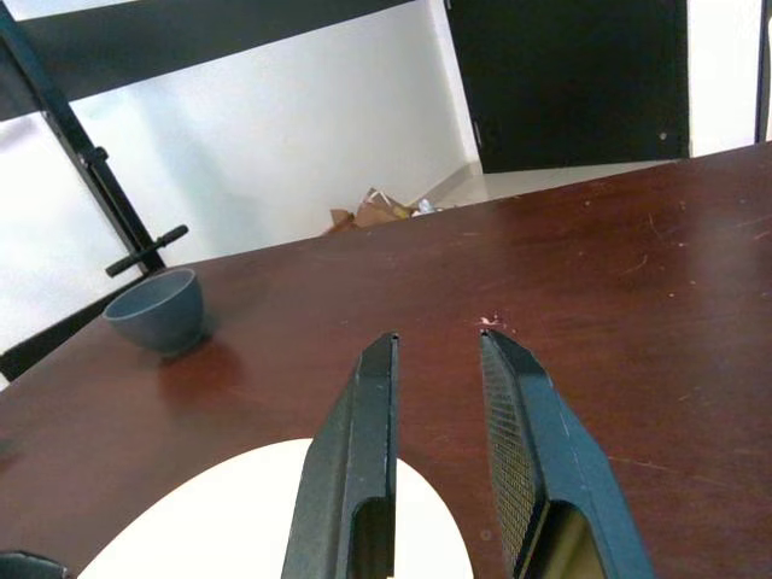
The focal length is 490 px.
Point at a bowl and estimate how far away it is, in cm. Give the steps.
Location: (157, 314)
Opposite edges: (123, 336), (202, 297)
Apparent size = √((202 - 123)² + (336 - 297)²) = 88 px
True size ≈ 8.3 cm
Distance = focal length · true size / apparent size = 490 · 8.3 / 88 = 46.2 cm
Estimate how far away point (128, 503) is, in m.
0.325
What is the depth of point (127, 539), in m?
0.275
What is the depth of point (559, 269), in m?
0.406
